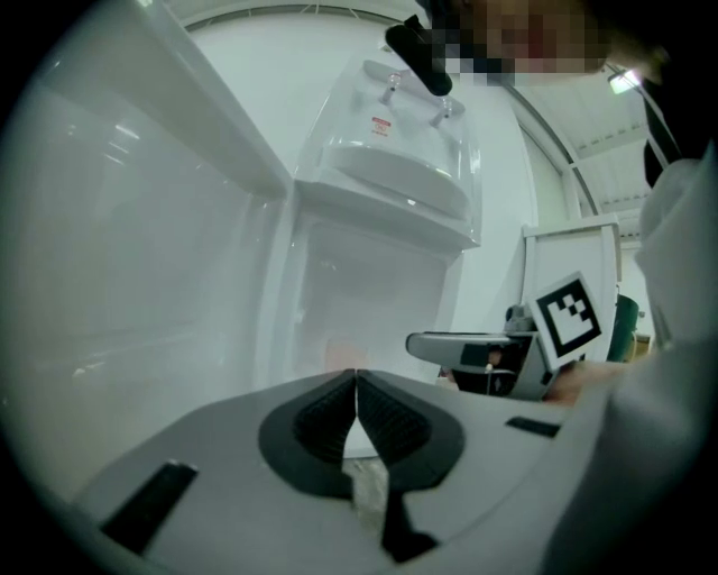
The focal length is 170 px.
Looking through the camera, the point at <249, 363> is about 16.2 cm away.
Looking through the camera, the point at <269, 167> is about 12.3 cm away.
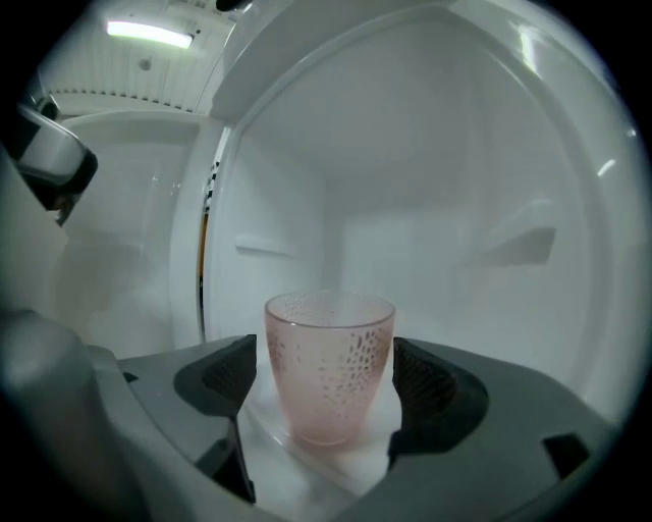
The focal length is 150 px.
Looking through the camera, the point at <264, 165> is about 17.5 cm away.
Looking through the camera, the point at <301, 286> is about 23.1 cm away.
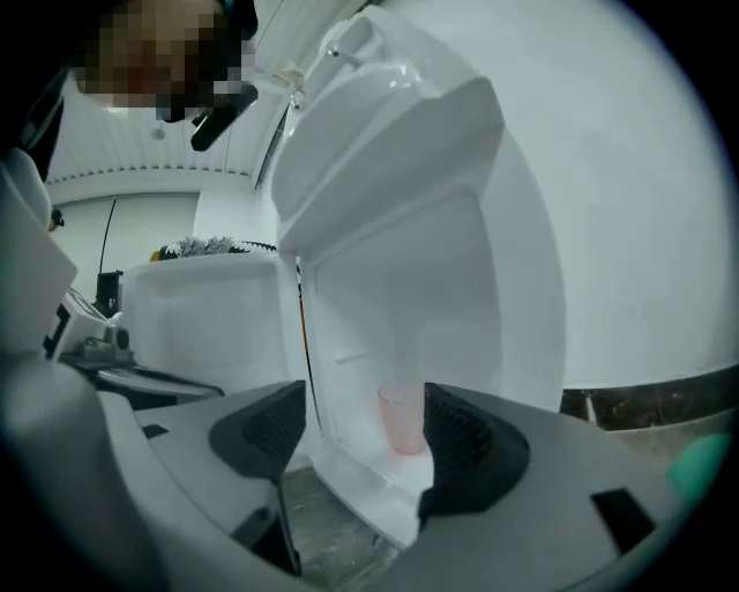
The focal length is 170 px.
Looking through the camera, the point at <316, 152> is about 11.4 cm away.
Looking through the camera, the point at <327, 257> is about 23.2 cm away.
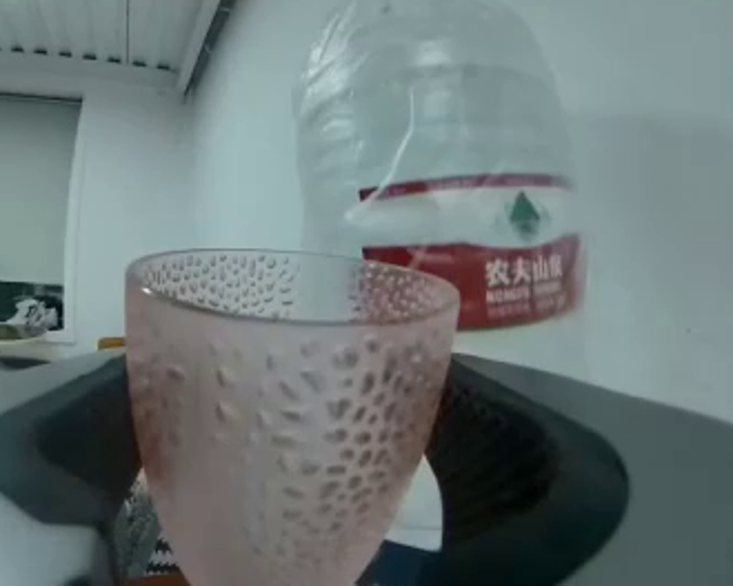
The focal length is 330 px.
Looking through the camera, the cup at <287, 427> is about 6.1 cm away.
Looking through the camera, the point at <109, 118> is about 198.3 cm away.
